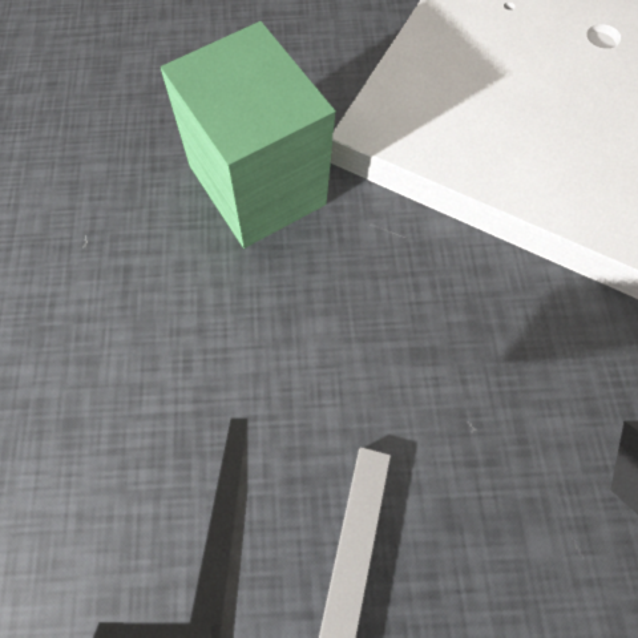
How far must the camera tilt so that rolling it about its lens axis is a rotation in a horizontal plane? 21°
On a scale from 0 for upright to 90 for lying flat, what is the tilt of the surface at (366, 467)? 89°
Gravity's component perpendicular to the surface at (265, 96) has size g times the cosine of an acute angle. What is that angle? 0°
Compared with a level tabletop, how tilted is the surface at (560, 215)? 0°
